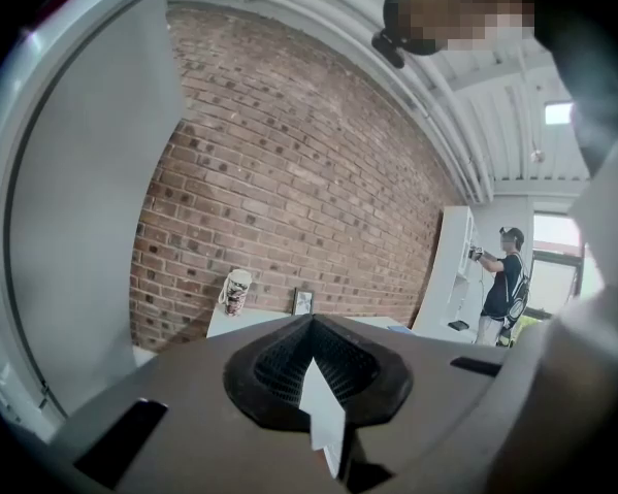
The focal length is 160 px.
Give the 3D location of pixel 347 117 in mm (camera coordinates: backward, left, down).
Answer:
(-739, -229, -768)

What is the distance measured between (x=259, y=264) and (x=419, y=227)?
4.258ft

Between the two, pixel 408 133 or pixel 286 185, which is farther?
pixel 408 133

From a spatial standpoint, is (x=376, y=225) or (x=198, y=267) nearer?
(x=198, y=267)

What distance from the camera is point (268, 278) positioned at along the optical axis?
2.293 feet

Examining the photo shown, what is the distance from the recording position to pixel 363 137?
0.807 metres

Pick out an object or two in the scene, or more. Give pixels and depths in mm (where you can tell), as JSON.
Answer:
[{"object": "cup", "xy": [235, 290], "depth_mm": 533}, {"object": "person", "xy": [507, 284]}]

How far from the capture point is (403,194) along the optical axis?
1.028 meters

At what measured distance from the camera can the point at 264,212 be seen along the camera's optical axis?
0.647 meters

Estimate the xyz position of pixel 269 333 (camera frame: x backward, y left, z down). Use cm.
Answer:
(-8.3, 2.2, 5.0)

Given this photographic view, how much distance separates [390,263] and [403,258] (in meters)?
0.178

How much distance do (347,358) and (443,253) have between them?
5.643 ft

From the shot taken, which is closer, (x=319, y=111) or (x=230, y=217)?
(x=230, y=217)

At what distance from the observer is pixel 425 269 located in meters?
1.332

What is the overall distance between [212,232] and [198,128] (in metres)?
0.452

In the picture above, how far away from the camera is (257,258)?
2.175 feet

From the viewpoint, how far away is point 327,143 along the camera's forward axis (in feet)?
2.353

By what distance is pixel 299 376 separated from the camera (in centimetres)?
9.1
